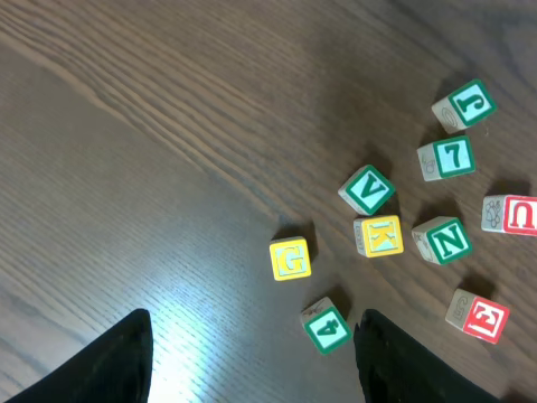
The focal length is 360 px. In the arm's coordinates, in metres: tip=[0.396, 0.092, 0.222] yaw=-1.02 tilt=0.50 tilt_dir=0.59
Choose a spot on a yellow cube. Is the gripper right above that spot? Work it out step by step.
Yellow cube: pixel (289, 250)
Where the gripper would land: (254, 251)
Offset right in the image: about 0.028 m
Offset up in the image: about 0.004 m
Image right, in the arm's axes = (cos(yaw), sin(yaw)) = (cos(-1.02), sin(-1.02)) = (0.523, -0.852)
Image up, in the arm's axes = (-sin(yaw), cos(yaw)) = (0.852, 0.523)
Move = offset right * image right + offset up * image up = 0.028 * (0.523, -0.852) + 0.004 * (0.852, 0.523) = (0.018, -0.022) m
Goal = tip + move = (0.396, 0.092) + (0.018, -0.022) = (0.414, 0.070) m
Length of the move = sqrt(0.018^2 + (-0.022)^2) = 0.028 m
Lined up (within 0.02 m)? 0.028 >= 0.02, so no
